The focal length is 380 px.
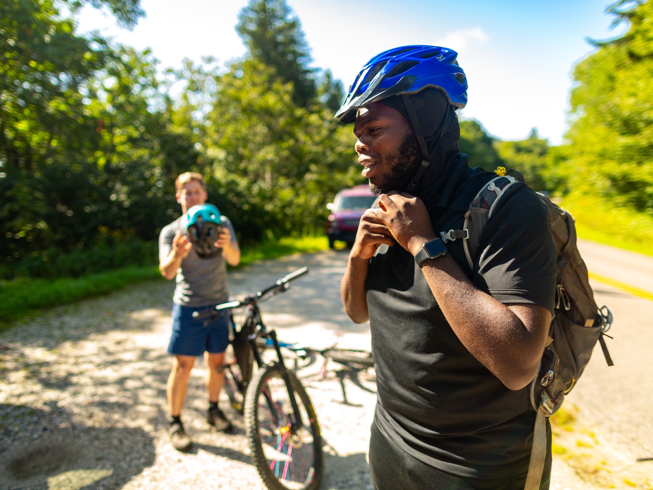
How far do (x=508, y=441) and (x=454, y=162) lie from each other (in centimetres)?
89

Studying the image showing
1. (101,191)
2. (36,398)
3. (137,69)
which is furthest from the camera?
(137,69)

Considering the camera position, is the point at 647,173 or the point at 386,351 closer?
the point at 386,351

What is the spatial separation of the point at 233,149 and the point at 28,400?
50.9 feet

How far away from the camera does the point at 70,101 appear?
8.22m

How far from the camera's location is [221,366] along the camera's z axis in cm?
326

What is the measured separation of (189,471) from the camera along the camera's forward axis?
2.80 m

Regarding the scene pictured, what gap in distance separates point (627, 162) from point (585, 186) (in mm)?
4174

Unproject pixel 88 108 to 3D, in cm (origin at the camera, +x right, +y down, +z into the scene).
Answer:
(-590, -340, 908)

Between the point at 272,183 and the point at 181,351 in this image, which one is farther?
the point at 272,183

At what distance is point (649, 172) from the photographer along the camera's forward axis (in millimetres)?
16008

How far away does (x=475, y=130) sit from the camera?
240 feet

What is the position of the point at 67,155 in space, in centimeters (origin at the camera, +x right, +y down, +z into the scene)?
(-640, -220, 902)

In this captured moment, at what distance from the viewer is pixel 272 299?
7.06 m

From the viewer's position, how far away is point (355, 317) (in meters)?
1.60

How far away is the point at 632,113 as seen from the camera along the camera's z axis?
676 inches

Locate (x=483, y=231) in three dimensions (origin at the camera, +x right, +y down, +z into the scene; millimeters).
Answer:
(421, -36, 1028)

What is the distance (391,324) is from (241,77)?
20.7m

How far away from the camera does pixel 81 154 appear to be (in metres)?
9.37

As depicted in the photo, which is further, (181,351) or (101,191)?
(101,191)

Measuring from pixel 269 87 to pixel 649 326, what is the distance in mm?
22798

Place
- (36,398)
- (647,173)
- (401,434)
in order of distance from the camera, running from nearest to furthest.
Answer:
(401,434) < (36,398) < (647,173)

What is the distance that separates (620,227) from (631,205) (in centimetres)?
215
